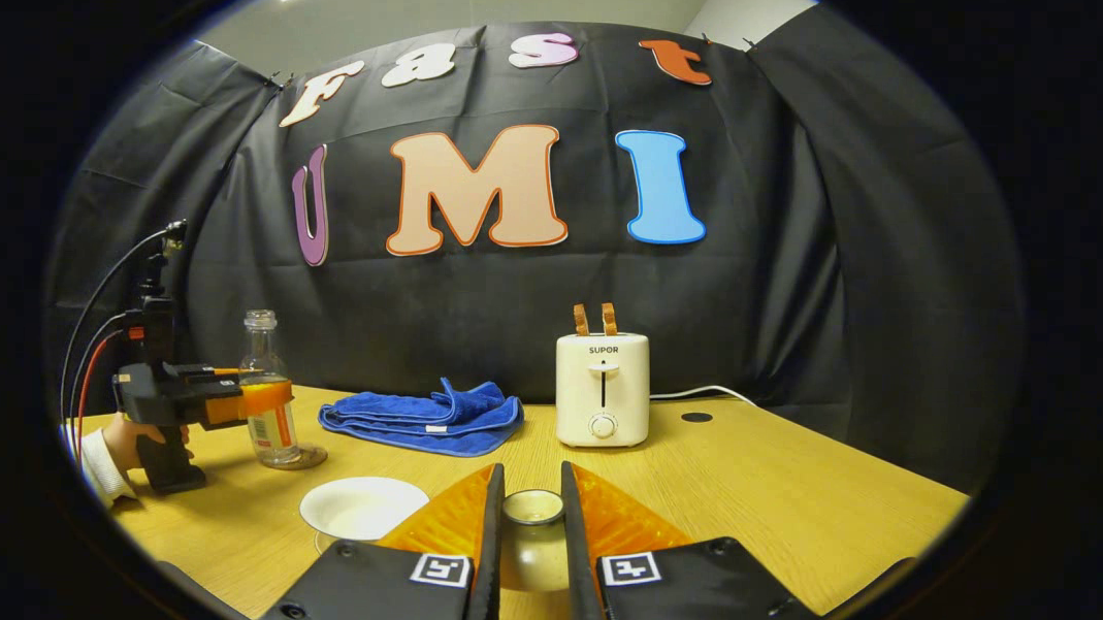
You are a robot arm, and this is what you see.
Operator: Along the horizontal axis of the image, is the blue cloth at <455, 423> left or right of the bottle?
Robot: Right
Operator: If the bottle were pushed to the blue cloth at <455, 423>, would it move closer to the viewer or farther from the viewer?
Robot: Farther
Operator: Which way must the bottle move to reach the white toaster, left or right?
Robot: Right
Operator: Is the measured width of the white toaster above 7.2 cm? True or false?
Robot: True
